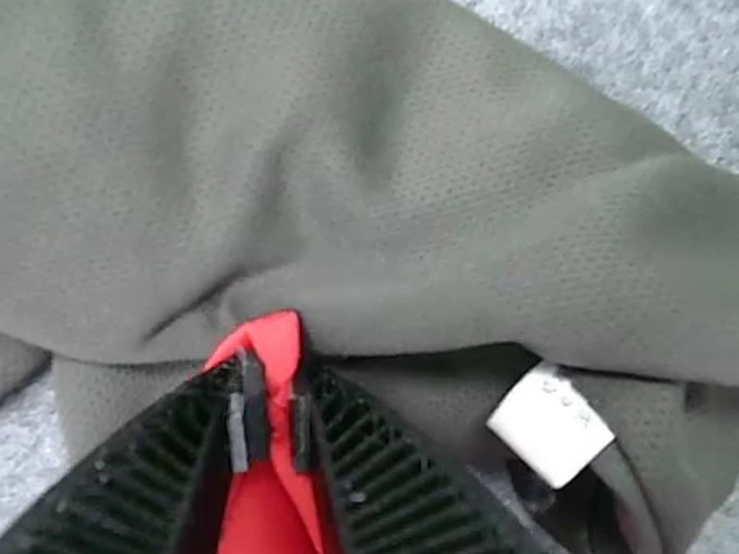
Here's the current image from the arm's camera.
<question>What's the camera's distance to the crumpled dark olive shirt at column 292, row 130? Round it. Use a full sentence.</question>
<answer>The z-distance from the camera to the crumpled dark olive shirt at column 292, row 130 is 13 centimeters.</answer>
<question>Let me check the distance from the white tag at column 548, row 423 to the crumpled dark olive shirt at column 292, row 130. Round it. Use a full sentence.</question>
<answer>Going straight from the white tag at column 548, row 423 to the crumpled dark olive shirt at column 292, row 130 covers 7 centimeters.</answer>
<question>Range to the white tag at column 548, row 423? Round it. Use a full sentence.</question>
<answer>The white tag at column 548, row 423 has a depth from the camera of 14 centimeters.</answer>
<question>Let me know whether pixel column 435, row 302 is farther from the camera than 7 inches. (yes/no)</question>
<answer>No.</answer>
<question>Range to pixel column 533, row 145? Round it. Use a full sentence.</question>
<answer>From where the picture was taken, pixel column 533, row 145 is about 13 centimeters away.</answer>
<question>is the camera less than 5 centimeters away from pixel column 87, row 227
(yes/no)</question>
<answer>No.</answer>
